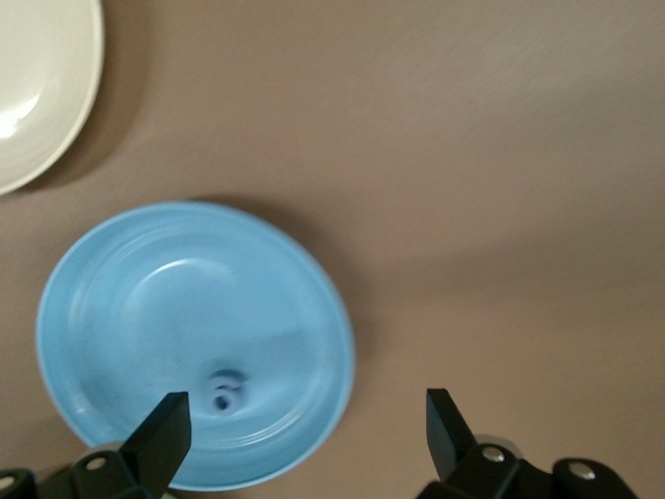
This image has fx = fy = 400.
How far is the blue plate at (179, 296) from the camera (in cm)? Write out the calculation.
Physical size ≈ 19.5 cm
Edge pixels: (53, 273), (341, 414)
Size in the image = sqrt((341 - 53)^2 + (414 - 273)^2) = 321 px
Distance from the camera = focal length * physical size / size in the image = 400 * 19.5 / 321 = 24.3 cm
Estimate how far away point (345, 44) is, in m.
0.230
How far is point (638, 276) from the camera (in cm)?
26.0
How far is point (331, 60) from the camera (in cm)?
23.2
